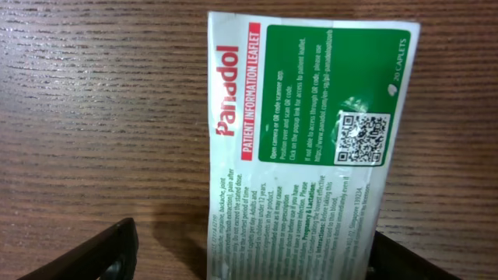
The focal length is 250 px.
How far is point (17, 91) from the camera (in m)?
0.096
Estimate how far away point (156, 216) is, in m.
0.107
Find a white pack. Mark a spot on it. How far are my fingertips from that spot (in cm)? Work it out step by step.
Where the fingertips would meet: pixel (246, 231), depth ≈ 9.5 cm
White pack: pixel (310, 75), depth ≈ 6.0 cm
Ahead = object depth - fingertip depth = 6.0 - 9.5 = -3.5 cm
Right of the fingertips ≈ 1.5 cm
Down from the fingertips ≈ -5.0 cm
Distance = sqrt(ahead^2 + right^2 + down^2) = sqrt((-3.5)^2 + 1.5^2 + (-5.0)^2) = 6.3 cm
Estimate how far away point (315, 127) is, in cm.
6.3
